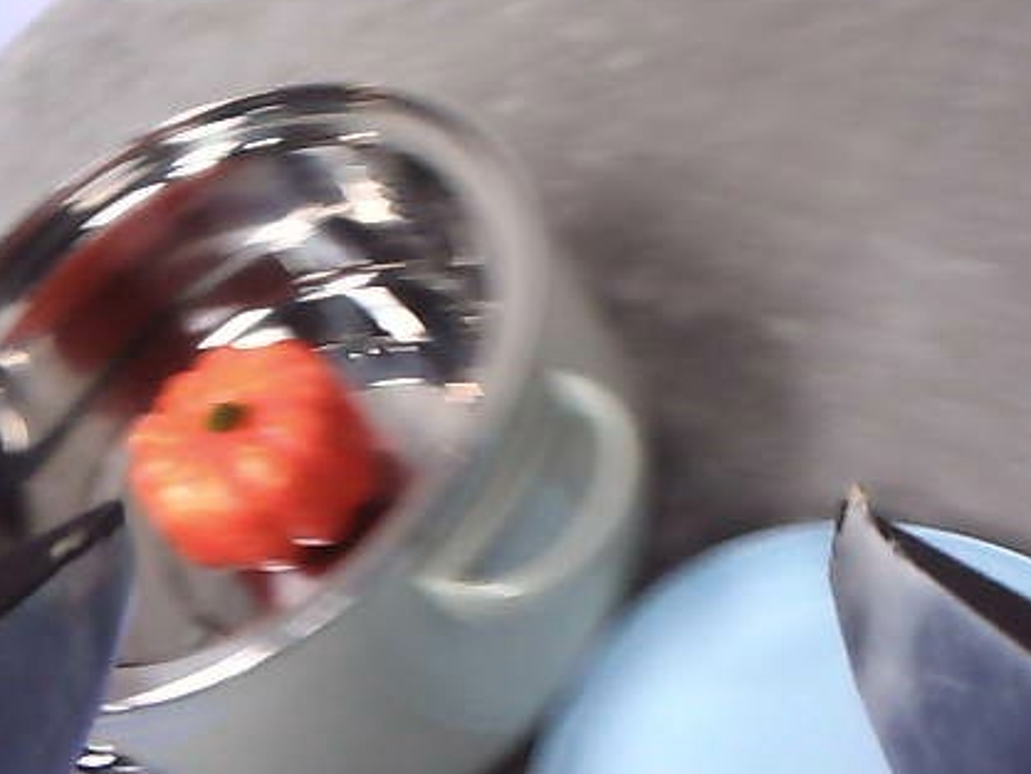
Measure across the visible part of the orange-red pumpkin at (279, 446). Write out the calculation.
Actual span ≈ 7.5 cm
Opposite edges: (157, 530), (352, 398)
Span in the image = √((352 − 157)² + (530 − 398)²) = 235 px
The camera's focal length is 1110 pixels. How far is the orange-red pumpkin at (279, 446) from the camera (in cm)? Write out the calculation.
Depth = focal length × actual span ÷ span in the image = 1110 × 7.5 ÷ 235 = 35.4 cm
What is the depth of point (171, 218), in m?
0.44
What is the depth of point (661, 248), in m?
0.48
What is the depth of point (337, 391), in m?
0.38
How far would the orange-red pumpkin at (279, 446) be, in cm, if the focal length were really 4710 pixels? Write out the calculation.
Depth = focal length × actual span ÷ span in the image = 4710 × 7.5 ÷ 235 = 150.3 cm
